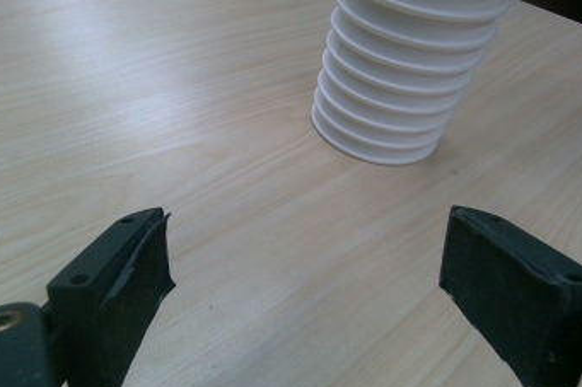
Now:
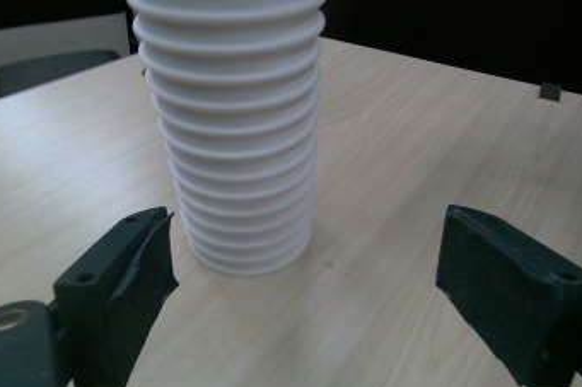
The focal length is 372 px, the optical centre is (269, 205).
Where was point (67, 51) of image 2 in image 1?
out of view
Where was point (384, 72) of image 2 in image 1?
[514, 18]
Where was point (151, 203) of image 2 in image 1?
[272, 81]
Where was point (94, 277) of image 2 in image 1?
on the gripper
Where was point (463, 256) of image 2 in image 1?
on the gripper
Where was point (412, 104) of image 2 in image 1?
[544, 53]
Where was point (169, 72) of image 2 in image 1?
out of view
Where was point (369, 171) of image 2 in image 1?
[497, 102]
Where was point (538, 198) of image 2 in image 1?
out of view
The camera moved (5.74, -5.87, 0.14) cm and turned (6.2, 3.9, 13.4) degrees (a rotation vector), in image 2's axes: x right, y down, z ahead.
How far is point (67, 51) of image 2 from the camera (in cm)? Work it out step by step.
In image 1: out of view, so can't triangulate
Depth ~ 126.2 cm
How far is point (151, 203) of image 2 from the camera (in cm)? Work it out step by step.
In image 1: (272, 81)
Lens distortion: small
With the camera's turn undone = (272, 81) rotated by (-6.2, -3.9, -13.4) degrees = (224, 129)
Disparity in y = 129 - 203 = -74 px
Pixels from centre = 129 - 205 = -76 px
Depth = (focal length * move down - pixels from centre * move ahead) / disparity = (372 * (-5.87) - (-76) * 0.14) / (-74) = (-2183.64 - (-10.64)) / (-74) = -2173 / (-74) = 29.4 cm
